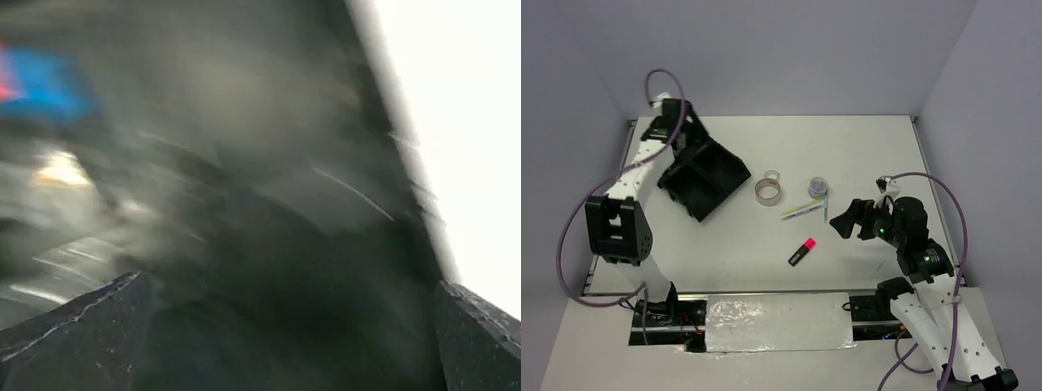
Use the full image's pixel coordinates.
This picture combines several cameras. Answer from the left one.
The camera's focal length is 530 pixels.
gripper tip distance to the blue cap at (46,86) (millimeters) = 219
